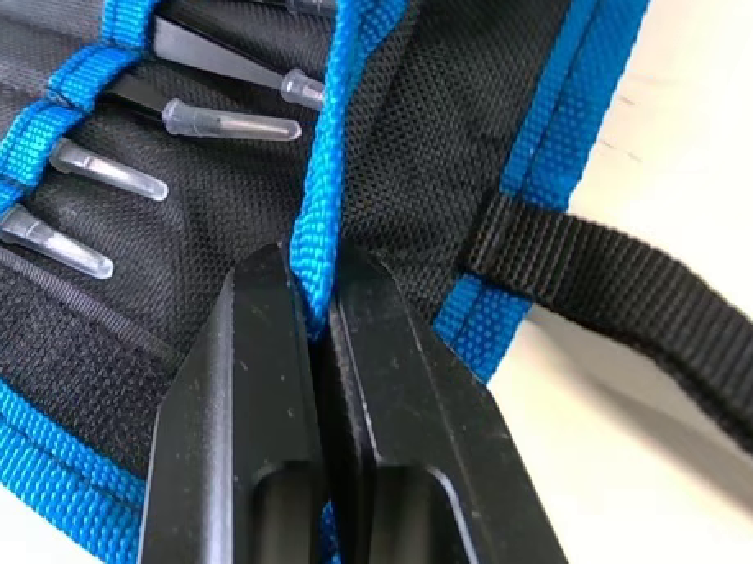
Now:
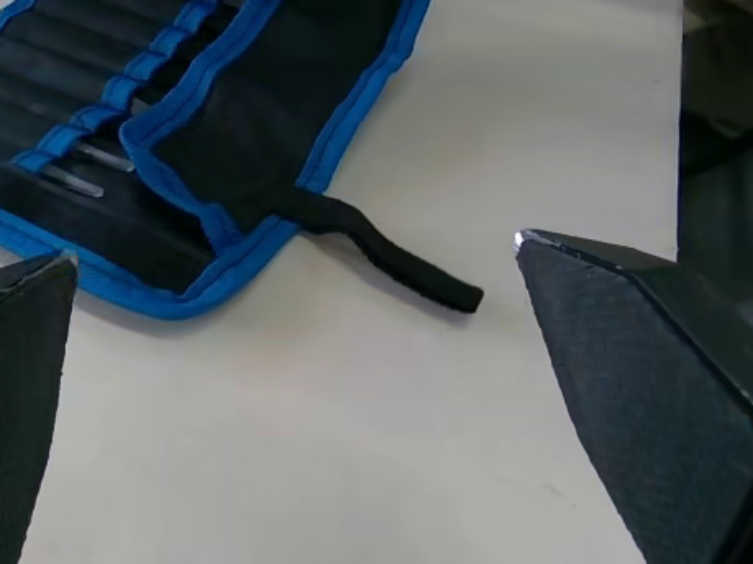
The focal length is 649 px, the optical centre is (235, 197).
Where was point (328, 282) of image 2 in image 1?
[586, 374]
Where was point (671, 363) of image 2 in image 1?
on the gripper
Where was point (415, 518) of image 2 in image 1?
out of view
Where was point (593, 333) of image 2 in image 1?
on the gripper
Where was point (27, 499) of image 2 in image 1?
on the gripper
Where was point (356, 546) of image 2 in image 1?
out of view
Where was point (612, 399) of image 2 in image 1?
on the gripper
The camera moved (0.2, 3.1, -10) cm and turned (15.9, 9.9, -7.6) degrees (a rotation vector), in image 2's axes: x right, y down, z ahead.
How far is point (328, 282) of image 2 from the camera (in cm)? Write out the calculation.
Match in image 1: (586, 374)
Lens distortion: small
With the camera's turn undone = (586, 374) rotated by (-15.9, -9.9, 7.6) degrees = (448, 609)
Shift in y = 609 - 282 = 327 px
Pixels from centre = 609 - 197 = 412 px
Depth = (focal length · move down - pixels from centre · move ahead) / shift = (649 · 3.1 - 412 · (-10)) / 327 = (2011.9 - (-4120)) / 327 = 6131.9 / 327 = 18.8 cm
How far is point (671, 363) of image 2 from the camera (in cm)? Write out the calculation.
Match in image 1: it moves with the camera, so can't triangulate
Depth ≈ 6.5 cm
